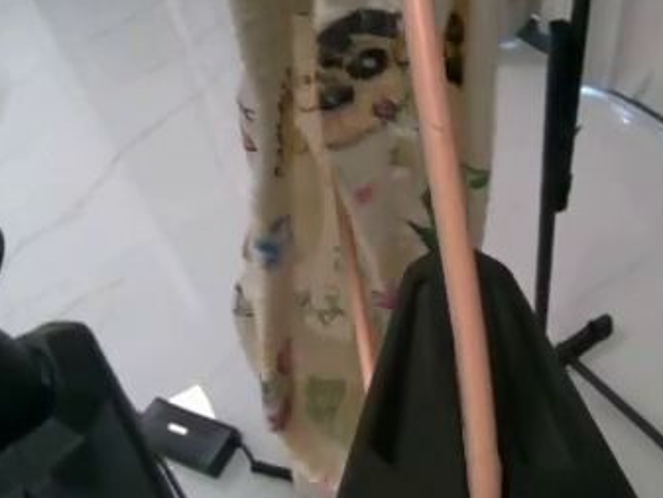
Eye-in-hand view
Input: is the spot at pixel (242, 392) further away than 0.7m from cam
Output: yes
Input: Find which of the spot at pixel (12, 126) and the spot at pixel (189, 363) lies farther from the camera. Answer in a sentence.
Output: The spot at pixel (12, 126) is the farther one.
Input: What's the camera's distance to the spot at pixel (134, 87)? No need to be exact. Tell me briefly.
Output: Looks like 2.3m.
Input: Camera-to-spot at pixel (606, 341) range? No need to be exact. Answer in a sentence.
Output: I'd say 1.3m.
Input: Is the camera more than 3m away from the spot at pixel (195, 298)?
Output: no
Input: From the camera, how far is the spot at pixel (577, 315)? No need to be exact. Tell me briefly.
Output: Approximately 1.3m.
